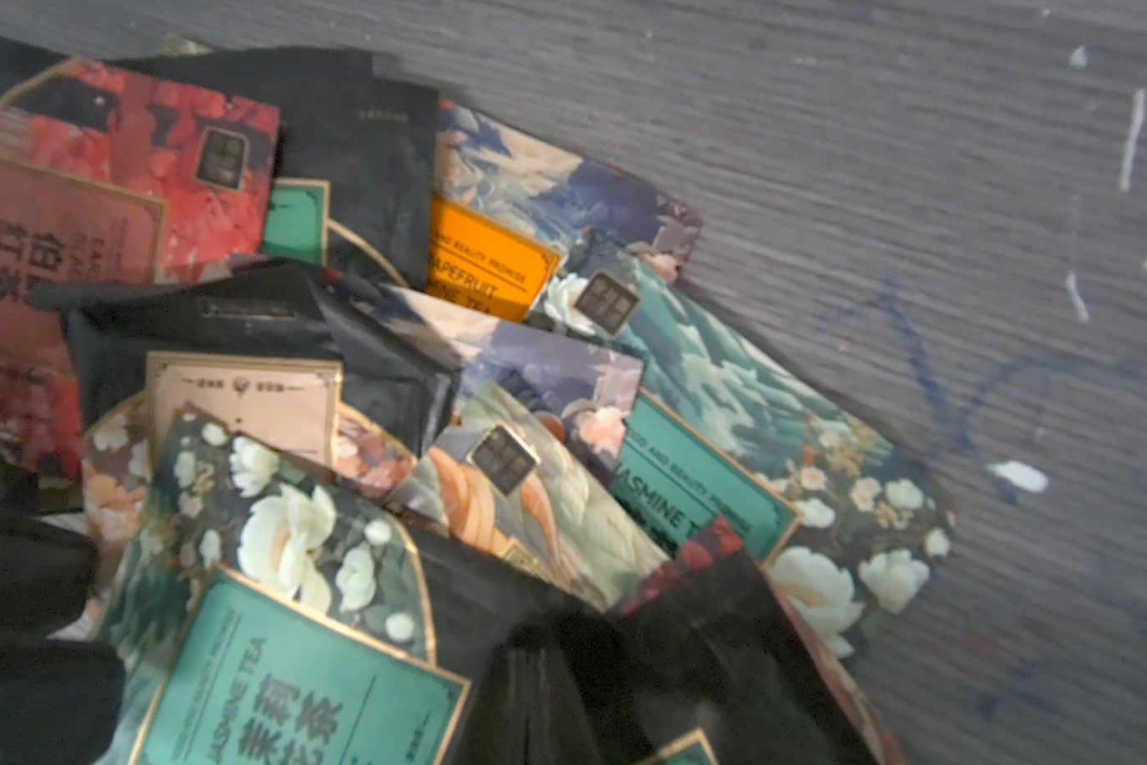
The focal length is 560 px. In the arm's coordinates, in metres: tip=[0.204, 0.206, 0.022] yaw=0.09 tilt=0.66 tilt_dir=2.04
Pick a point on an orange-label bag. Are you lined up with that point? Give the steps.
Orange-label bag: at (484, 264)
Where the gripper would land if lowered straight down: (547, 671)
Gap right in the picture ~ -0.013 m
Gap up in the picture ~ 0.067 m
Picture right, in the arm's axes = (cos(yaw), sin(yaw)) = (cos(0.09), sin(0.09)) = (0.996, 0.090)
Picture up, in the arm's axes = (-sin(yaw), cos(yaw)) = (-0.090, 0.996)
Move = gap right * picture right + gap up * picture up = -0.013 * (0.996, 0.090) + 0.067 * (-0.090, 0.996) = (-0.019, 0.066) m
Target = tip + move = (0.204, 0.206) + (-0.019, 0.066) = (0.185, 0.272) m
Length of the move = sqrt((-0.019)**2 + 0.066**2) = 0.069 m
Lined up (within 0.02 m)? 0.069 >= 0.02, so no
